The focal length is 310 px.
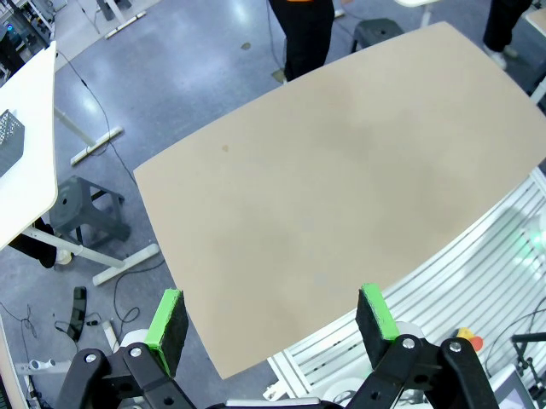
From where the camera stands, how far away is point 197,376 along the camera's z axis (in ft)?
4.663

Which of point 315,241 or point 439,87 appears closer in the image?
point 315,241

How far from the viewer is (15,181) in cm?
91.0

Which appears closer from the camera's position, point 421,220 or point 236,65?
point 421,220

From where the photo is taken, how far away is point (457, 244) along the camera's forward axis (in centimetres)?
74.3

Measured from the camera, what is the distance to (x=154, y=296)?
162.1 cm

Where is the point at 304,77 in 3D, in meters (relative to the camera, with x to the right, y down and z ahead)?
(0.095, -0.382, 0.835)

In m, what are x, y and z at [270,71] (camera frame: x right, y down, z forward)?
(-0.014, -0.976, 2.022)

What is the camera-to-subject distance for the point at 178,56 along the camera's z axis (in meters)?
2.246

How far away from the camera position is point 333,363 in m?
0.695

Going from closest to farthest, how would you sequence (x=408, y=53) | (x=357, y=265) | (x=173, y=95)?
(x=357, y=265) → (x=408, y=53) → (x=173, y=95)

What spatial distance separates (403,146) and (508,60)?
2259 millimetres

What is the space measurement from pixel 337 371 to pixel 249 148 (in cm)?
60.5

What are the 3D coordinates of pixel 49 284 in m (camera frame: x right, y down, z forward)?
(-1.559, 0.518, 1.734)

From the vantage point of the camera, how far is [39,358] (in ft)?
5.086

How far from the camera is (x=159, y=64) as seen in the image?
2.256 metres

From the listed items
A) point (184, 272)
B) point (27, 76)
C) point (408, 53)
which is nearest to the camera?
point (184, 272)

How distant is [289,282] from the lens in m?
0.649

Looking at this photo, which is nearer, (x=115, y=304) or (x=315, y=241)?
(x=315, y=241)

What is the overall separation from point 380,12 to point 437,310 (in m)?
2.449

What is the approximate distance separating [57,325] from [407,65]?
2357 mm

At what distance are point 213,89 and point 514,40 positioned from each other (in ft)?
8.971

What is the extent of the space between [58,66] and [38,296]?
2.581 metres
